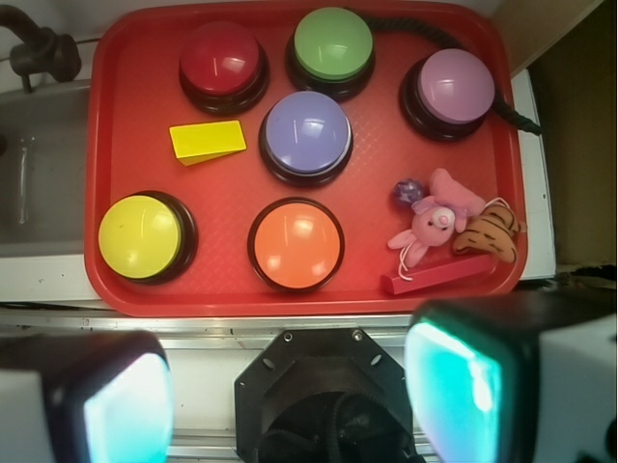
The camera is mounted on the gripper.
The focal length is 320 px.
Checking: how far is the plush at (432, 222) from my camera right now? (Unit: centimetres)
27.4 cm.
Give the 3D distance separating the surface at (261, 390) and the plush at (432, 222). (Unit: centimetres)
20.7 cm.
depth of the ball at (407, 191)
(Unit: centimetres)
27.5 cm.
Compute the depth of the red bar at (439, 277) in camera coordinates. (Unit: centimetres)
27.8 cm.
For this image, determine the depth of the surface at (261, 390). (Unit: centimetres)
27.0 cm.
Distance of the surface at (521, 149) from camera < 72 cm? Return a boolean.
True
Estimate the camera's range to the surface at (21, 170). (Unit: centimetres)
30.5 cm.
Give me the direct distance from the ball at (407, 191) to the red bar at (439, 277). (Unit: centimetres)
8.1 cm.
